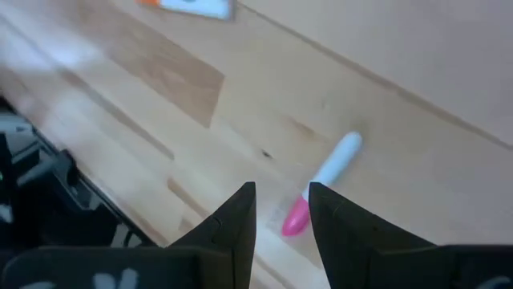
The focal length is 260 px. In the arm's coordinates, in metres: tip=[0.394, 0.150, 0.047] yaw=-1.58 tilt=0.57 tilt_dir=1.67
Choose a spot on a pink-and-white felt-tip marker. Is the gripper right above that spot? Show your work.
Pink-and-white felt-tip marker: at (348, 147)
Where the gripper would land: (326, 146)
Error right in the picture ≈ 0.014 m
Error up in the picture ≈ 0.005 m
Picture right, in the arm's axes = (cos(yaw), sin(yaw)) = (cos(-1.58), sin(-1.58)) = (-0.009, -1.000)
Picture up, in the arm's axes = (-sin(yaw), cos(yaw)) = (1.000, -0.009)
Move = error right × picture right + error up × picture up = 0.014 × (-0.009, -1.000) + 0.005 × (1.000, -0.009) = (0.005, -0.014) m
New position = tip + move = (0.394, 0.150) + (0.005, -0.014) = (0.399, 0.136) m
Distance to move = √(0.005² + (-0.014)²) = 0.015 m
Lined up (within 0.02 m)? 0.015 < 0.02, so yes
